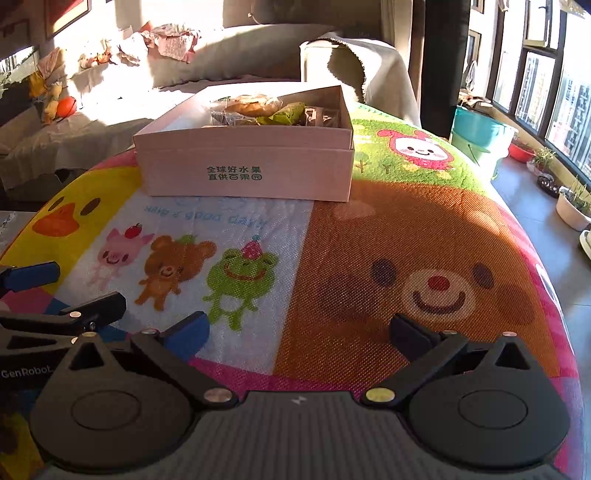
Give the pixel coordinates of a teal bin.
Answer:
(477, 133)

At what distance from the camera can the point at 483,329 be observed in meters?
0.141

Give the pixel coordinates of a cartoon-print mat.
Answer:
(425, 240)

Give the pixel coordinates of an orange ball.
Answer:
(67, 106)

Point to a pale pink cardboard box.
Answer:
(248,170)
